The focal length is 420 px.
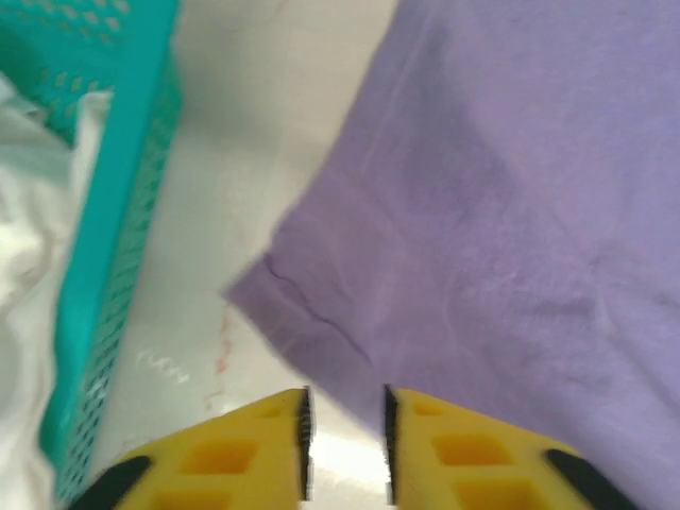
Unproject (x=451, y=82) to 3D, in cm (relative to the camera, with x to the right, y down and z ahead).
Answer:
(6.1, -9.5, 23.1)

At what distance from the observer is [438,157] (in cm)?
23.1

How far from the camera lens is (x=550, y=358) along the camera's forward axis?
0.233 metres

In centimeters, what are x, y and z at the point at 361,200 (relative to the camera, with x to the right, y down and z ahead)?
(1.2, -3.0, 23.2)

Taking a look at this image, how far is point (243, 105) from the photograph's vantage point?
0.759 ft

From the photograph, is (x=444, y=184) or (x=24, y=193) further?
(x=444, y=184)

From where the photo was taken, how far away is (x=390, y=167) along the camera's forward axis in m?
0.231

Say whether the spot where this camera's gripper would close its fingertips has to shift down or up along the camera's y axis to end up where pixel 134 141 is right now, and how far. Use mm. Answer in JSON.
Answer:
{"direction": "up", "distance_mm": 70}

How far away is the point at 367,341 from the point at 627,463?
0.537ft

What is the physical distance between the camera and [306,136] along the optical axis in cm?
23.2

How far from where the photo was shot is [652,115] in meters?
0.230

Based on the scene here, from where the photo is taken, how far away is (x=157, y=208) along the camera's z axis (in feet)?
0.763

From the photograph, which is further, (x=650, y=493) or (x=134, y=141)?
(x=650, y=493)

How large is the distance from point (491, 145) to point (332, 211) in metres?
0.096

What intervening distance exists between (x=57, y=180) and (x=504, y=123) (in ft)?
0.752

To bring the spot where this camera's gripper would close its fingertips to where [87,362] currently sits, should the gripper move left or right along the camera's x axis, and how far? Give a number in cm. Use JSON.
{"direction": "left", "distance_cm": 8.3}

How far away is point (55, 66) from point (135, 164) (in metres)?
0.147

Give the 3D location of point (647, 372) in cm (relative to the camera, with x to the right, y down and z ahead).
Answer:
(17.3, 6.7, 23.3)

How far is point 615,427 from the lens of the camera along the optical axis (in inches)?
9.22

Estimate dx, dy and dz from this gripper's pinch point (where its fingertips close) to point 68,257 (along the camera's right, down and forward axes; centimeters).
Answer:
(-8.6, -3.4, 3.5)

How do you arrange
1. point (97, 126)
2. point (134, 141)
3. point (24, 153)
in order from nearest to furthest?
1. point (134, 141)
2. point (97, 126)
3. point (24, 153)

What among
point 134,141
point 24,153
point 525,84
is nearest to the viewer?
point 134,141

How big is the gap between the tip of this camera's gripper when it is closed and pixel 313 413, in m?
0.152

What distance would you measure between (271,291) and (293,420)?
157 millimetres

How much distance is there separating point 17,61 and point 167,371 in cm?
18.5

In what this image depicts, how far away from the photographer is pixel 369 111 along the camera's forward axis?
231mm

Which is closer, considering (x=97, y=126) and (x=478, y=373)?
(x=97, y=126)
